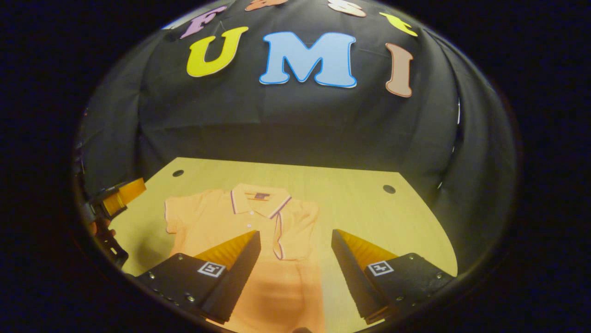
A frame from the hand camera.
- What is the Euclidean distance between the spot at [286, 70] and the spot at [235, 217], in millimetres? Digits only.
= 545
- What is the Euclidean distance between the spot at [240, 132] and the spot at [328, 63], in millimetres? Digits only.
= 448
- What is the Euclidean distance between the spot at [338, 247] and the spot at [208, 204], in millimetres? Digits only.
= 367
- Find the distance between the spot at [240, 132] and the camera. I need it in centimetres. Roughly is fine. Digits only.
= 53
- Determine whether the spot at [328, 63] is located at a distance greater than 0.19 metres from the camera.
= Yes.
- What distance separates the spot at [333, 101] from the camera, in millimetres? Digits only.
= 461
